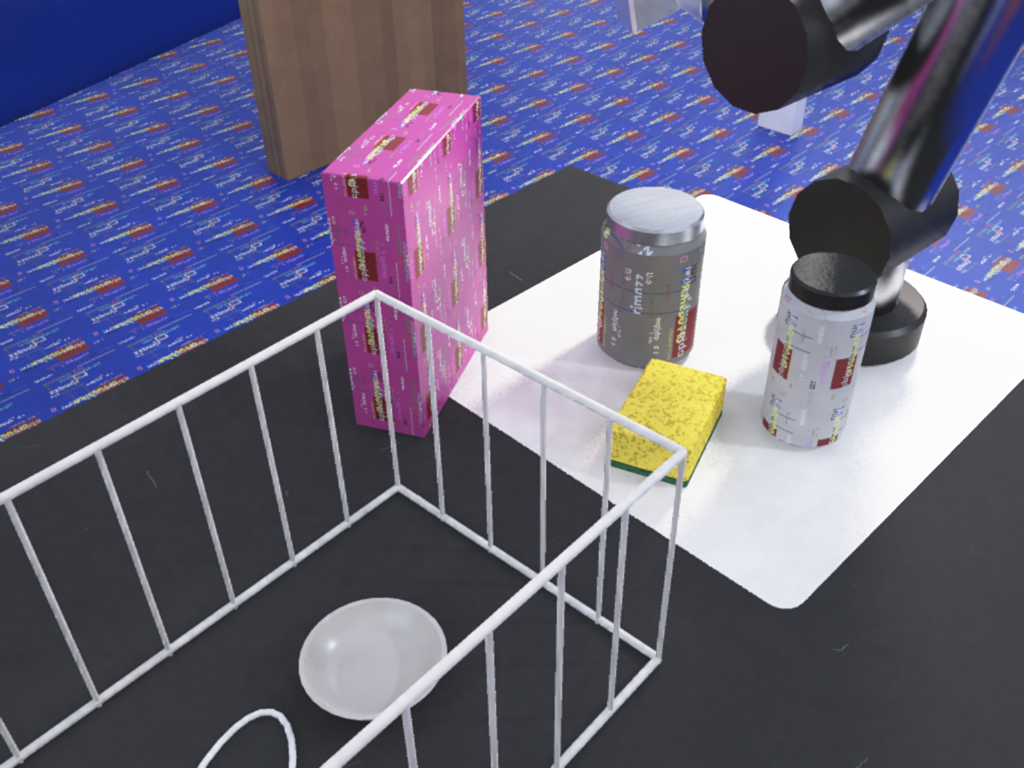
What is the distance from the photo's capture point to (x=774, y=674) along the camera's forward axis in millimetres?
600

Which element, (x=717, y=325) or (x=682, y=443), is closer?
(x=682, y=443)

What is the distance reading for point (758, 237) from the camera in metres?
1.026

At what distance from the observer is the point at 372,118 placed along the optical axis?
2799 mm

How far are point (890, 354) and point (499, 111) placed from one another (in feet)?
7.812

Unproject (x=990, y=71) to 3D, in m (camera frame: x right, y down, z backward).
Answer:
(0.332, -0.217, -0.686)

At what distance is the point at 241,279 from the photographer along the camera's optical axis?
2277mm

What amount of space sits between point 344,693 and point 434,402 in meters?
0.187

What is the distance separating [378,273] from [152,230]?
197.2cm

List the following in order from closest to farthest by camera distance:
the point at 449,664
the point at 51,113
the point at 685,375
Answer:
the point at 449,664, the point at 685,375, the point at 51,113

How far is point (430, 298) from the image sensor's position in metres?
0.736

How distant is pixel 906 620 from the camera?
631 millimetres

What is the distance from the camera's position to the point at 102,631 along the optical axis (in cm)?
63.3

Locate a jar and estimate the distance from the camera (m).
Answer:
(650, 275), 0.785 m

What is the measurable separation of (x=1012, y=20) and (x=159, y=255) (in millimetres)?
2081

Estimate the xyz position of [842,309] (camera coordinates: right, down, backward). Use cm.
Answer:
(22.8, -5.1, -68.2)

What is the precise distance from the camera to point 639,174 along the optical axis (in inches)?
105.62

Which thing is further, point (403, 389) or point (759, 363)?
point (759, 363)
